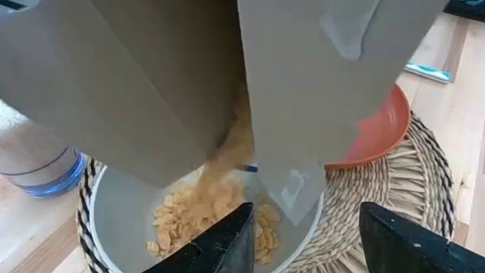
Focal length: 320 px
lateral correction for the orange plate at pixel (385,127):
right
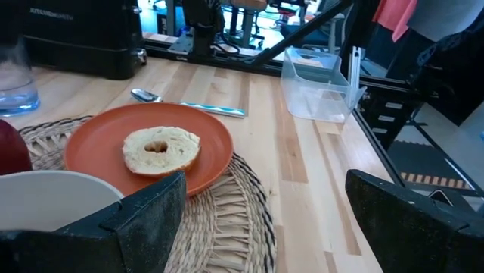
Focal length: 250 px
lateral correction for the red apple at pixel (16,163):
left
